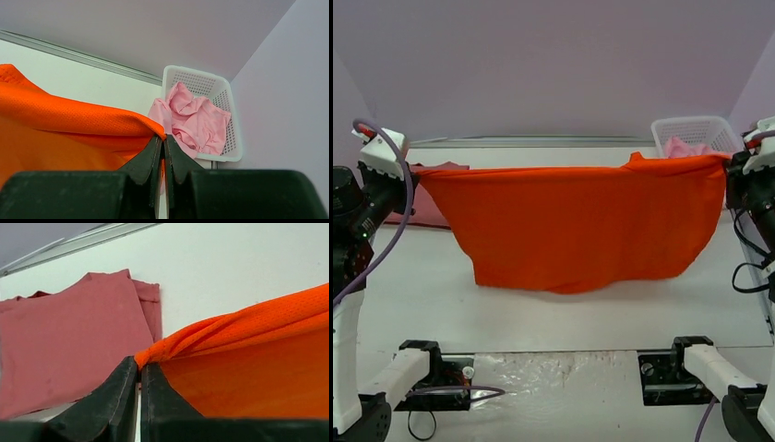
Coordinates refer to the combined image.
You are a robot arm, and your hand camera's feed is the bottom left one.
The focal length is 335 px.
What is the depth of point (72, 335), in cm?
56.4
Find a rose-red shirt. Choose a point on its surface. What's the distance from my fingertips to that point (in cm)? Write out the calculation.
Where the fingertips would meet: pixel (140, 363), depth ~ 14.9 cm
Rose-red shirt: pixel (67, 337), depth ~ 56.3 cm
Forward = object depth - fingertip depth = 56.3 - 14.9 = 41.4 cm
Right of the fingertips ~ -13.9 cm
Down from the fingertips ~ 0.4 cm
Straight-line distance = sqrt(forward**2 + right**2 + down**2) = sqrt(41.4**2 + (-13.9)**2 + 0.4**2) = 43.7 cm
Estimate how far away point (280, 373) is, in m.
0.193
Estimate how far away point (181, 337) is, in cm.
14.8
